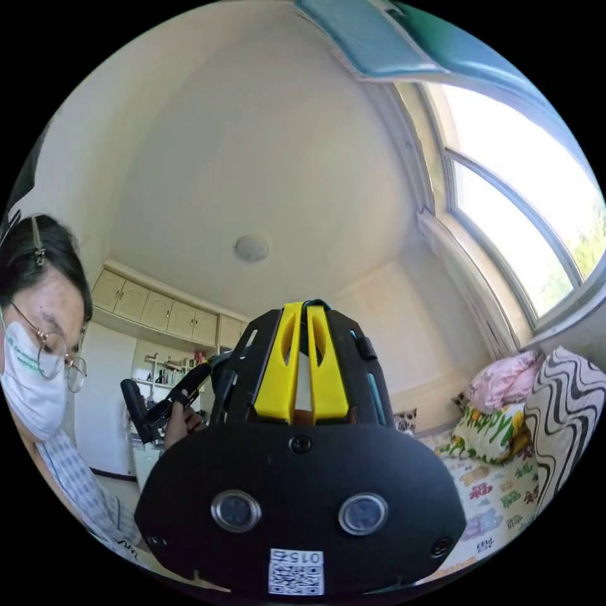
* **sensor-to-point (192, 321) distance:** 2.8 meters.
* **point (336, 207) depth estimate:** 2.0 meters.
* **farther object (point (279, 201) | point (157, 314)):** Point (157, 314).
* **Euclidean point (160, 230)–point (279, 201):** 1.5 meters.
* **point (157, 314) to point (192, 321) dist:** 0.6 meters.
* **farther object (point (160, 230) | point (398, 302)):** Point (398, 302).
